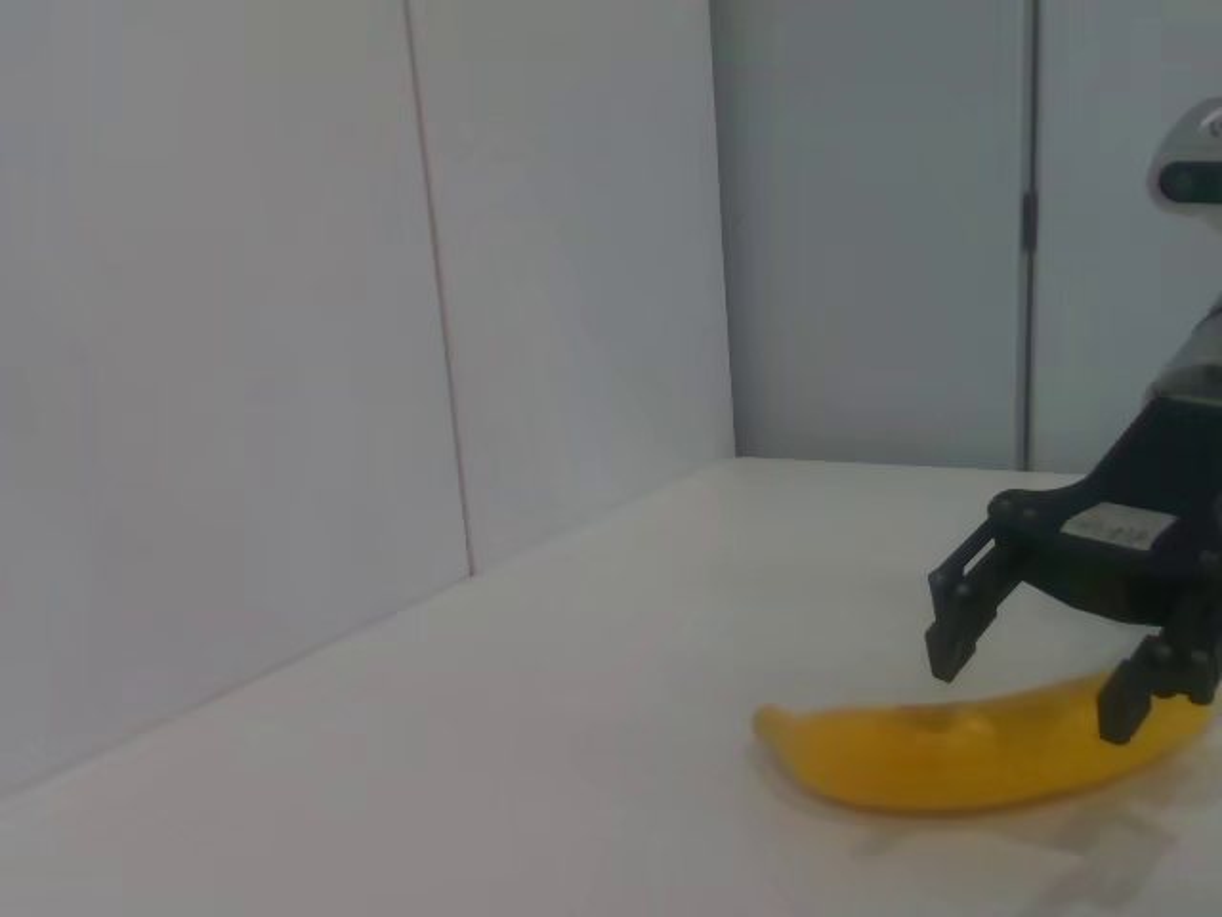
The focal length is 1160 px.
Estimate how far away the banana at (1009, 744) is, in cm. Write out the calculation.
Real span ~ 17.0 cm
Endpoints: (783, 767), (1205, 725)
Apparent span = sqrt((1205 - 783)**2 + (767 - 725)**2) = 424 px
Depth = focal length * real span / apparent span = 1160 * 17.0 / 424 = 46.5 cm
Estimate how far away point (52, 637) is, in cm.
52.3
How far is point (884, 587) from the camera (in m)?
0.669
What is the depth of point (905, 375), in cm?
94.6
